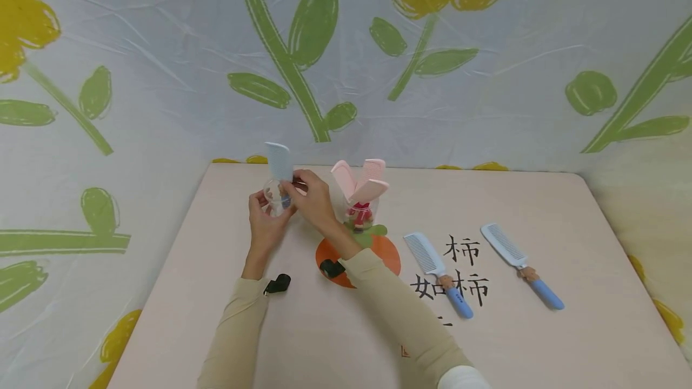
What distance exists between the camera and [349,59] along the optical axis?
0.423m

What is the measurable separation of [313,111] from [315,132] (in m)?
0.067

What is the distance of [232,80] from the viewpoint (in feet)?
1.564

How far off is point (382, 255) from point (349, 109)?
35.0 cm

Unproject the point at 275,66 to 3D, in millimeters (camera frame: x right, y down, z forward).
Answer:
(-112, -251, 456)

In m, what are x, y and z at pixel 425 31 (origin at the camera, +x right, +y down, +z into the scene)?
(0.134, -0.269, 0.384)

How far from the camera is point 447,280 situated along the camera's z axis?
0.496m

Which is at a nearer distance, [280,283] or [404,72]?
[404,72]

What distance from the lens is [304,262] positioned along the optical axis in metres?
0.567

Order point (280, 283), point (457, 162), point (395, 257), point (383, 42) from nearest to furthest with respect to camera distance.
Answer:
point (383, 42)
point (280, 283)
point (395, 257)
point (457, 162)

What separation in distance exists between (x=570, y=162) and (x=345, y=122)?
55.5 cm

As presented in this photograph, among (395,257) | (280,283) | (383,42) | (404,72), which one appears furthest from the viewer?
(395,257)

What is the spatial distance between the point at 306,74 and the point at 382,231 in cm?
38.9

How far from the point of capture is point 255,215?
519 mm

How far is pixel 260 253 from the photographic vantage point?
482 mm

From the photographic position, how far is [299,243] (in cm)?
58.9

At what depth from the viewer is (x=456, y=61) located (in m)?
0.418

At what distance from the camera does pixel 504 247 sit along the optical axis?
54.5cm

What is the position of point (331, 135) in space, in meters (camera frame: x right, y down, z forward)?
(-0.015, -0.150, 0.603)

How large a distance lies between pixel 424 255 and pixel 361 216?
0.530 ft

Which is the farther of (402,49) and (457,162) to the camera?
(457,162)

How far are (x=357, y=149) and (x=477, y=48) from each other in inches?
12.37

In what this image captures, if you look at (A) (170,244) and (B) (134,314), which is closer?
(B) (134,314)
